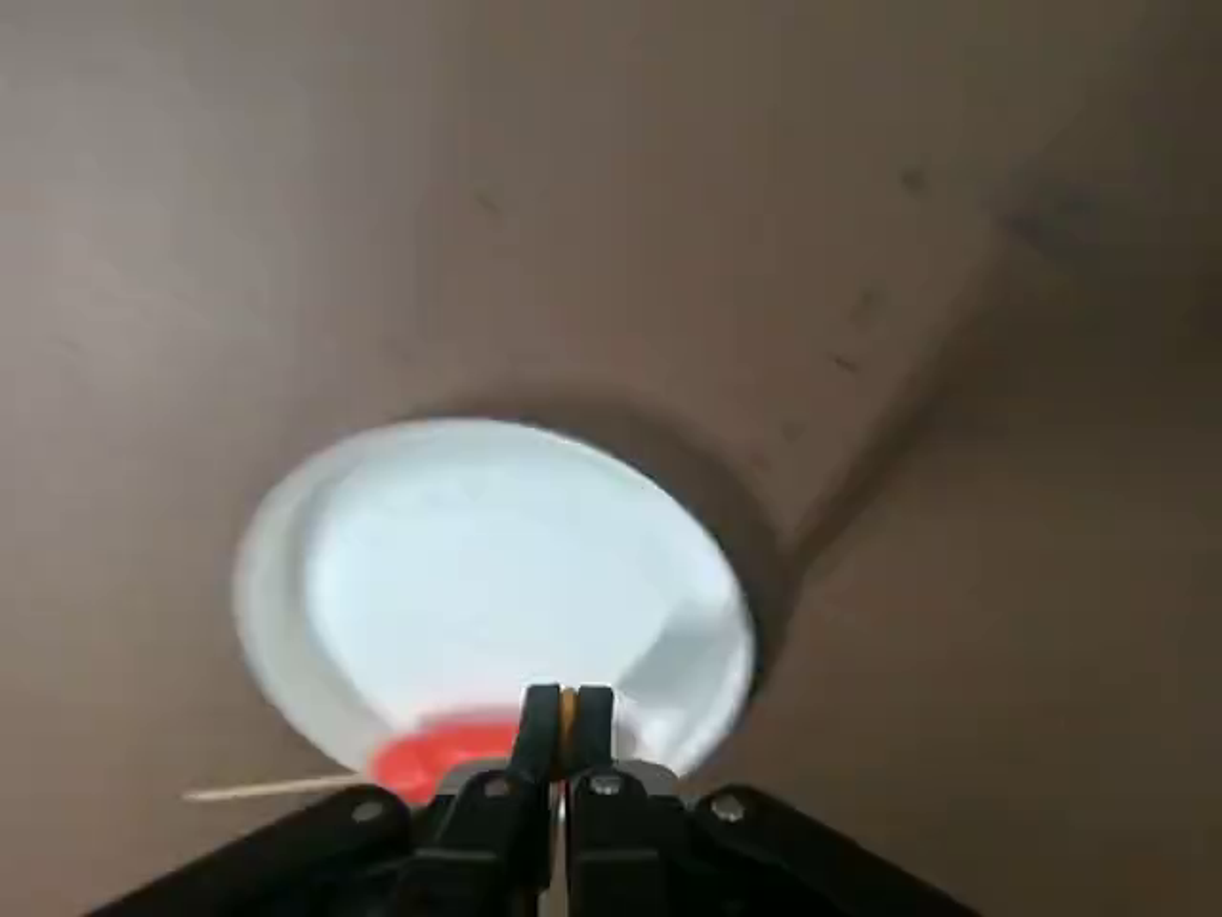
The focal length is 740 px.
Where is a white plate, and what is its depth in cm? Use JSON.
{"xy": [443, 564], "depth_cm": 27.3}
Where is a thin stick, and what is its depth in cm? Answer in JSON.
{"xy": [287, 784], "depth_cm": 33.9}
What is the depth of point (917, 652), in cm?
28.2
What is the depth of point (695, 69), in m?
0.198
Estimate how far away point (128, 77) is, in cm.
20.7
